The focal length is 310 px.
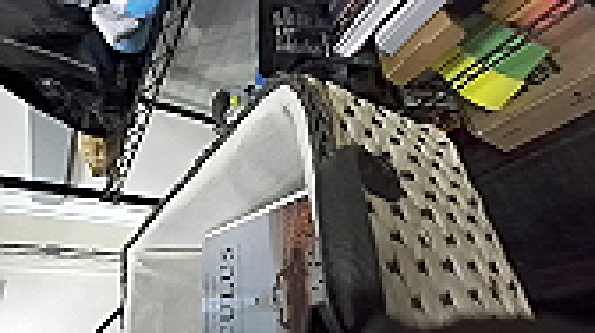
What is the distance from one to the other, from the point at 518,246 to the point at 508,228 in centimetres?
5.4

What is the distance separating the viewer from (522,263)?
847 millimetres

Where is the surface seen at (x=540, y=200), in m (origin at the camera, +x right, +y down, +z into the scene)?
(0.687, 0.085, 0.839)

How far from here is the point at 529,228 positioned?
847 millimetres

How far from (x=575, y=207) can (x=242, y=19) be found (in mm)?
1052

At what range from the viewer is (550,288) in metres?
0.783

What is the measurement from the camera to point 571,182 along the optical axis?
790 millimetres

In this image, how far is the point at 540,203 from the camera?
2.748 ft

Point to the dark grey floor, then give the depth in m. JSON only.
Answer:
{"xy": [547, 200], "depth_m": 0.827}

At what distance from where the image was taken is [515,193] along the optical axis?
892 millimetres

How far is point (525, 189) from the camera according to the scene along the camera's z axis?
0.873m

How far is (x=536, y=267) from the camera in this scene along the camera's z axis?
2.682 feet

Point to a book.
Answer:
(249,274)

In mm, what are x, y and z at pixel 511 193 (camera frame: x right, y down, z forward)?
(654, 70, 901)

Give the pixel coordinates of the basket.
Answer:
(416, 221)
